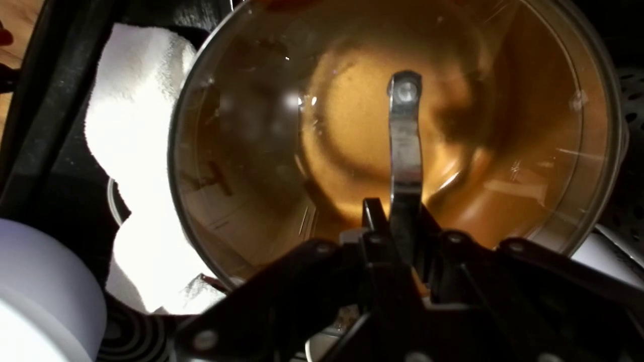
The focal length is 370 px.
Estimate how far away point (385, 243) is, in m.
0.124
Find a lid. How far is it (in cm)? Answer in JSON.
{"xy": [490, 190], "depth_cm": 22.7}
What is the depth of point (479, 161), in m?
0.234
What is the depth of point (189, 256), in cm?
29.9
